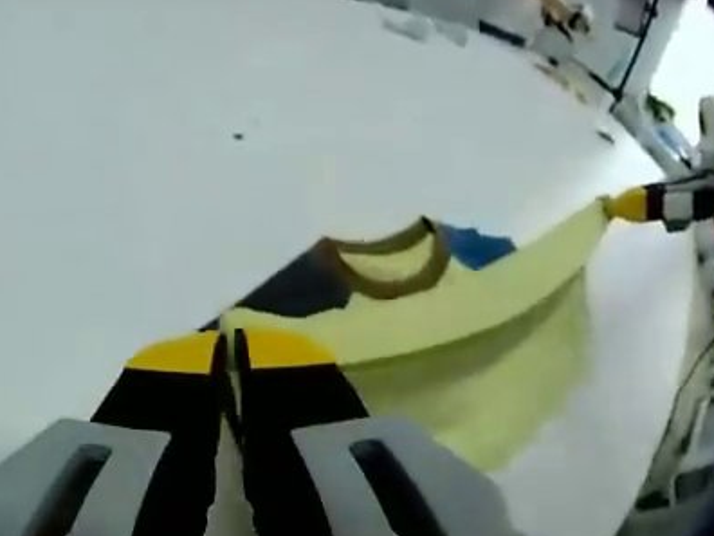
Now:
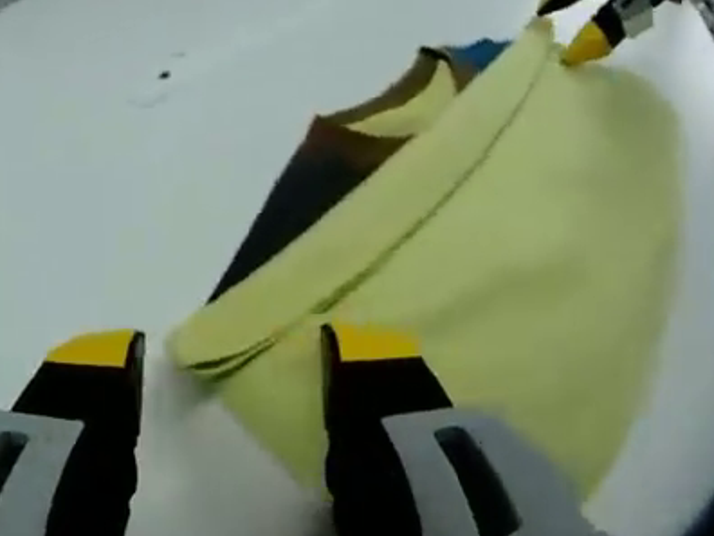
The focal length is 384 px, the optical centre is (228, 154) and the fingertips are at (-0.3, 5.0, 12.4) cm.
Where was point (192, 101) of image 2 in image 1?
[246, 167]
